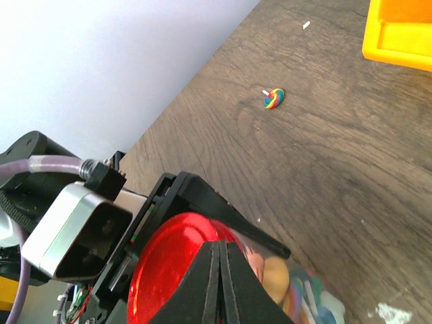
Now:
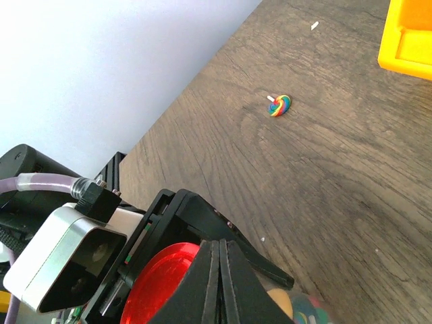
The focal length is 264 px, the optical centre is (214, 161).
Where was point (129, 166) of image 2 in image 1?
[130, 163]
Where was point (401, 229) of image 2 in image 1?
[384, 200]
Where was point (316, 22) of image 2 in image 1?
[308, 22]
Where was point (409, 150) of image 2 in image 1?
[391, 131]
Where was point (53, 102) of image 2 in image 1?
[55, 101]
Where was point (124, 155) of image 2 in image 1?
[124, 154]
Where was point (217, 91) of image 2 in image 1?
[214, 89]
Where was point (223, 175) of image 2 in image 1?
[221, 165]
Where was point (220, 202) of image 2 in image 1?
[218, 190]
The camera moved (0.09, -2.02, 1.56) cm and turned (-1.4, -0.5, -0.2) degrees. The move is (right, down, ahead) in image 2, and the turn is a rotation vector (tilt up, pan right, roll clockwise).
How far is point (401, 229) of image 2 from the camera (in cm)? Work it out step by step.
Same point in image 1: (384, 200)
Lens distortion: small
With the camera's turn undone = (384, 200) rotated by (1.4, 0.5, 0.2) degrees = (387, 194)
Disparity in y = 194 − 229 = -35 px
Pixels from centre = 194 − 161 = 33 px
Depth = (focal length × move down − pixels from centre × move ahead) ÷ disparity = (264 × (-2.02) − 33 × 1.56) ÷ (-35) = (-533.28 − 51.48) ÷ (-35) = -584.76 ÷ (-35) = 16.7 cm
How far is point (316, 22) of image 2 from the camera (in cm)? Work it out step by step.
Same point in image 1: (308, 22)
Lens distortion: small
With the camera's turn undone = (308, 22) rotated by (1.4, 0.5, 0.2) degrees = (312, 14)
Disparity in y = 14 − 22 = -8 px, too small to triangulate
Estimated depth ≈ 33.5 cm
